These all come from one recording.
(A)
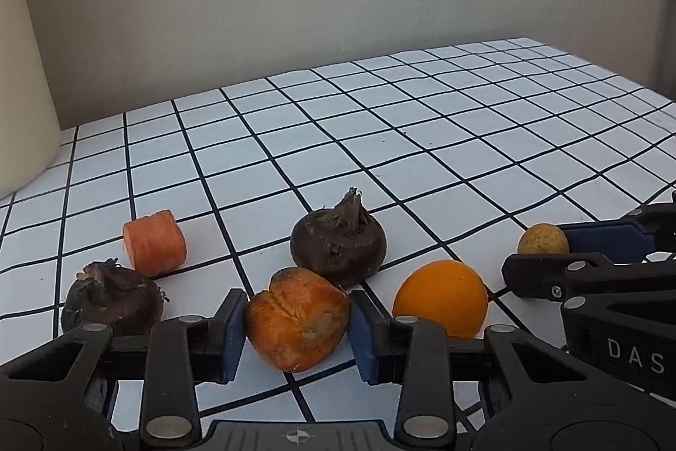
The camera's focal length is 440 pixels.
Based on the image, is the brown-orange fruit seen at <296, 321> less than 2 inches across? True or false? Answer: True
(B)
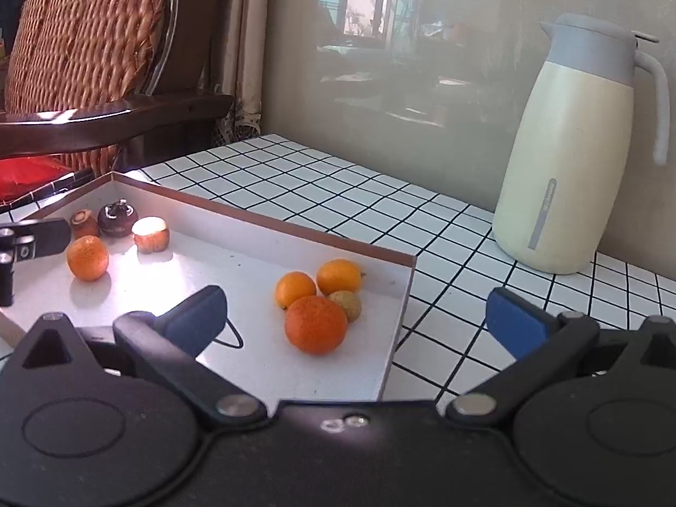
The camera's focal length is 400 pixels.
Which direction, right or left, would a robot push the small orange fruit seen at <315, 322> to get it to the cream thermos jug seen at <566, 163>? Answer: right
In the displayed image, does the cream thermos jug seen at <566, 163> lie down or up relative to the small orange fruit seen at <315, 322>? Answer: up
